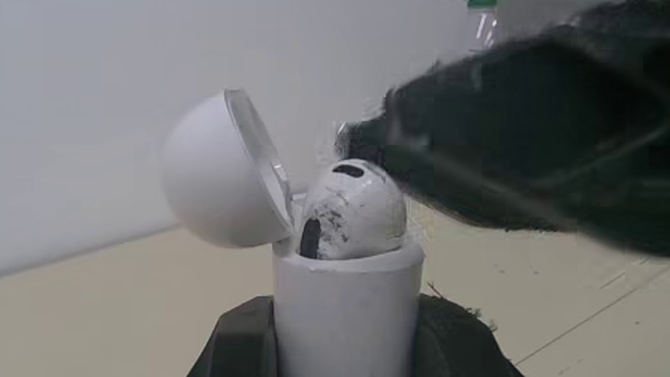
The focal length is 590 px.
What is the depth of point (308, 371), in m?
0.08
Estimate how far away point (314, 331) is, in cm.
7.8
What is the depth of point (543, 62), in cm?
7.2
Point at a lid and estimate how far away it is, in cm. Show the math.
Position in the image: (225, 181)
Endpoints: (196, 108), (249, 246)
Size in pixels = √((249 - 196)² + (246 - 108)²) = 148 px
Real size ≈ 1.9 cm
Depth = focal length · real size / size in pixels = 590 · 1.9 / 148 = 7.6 cm
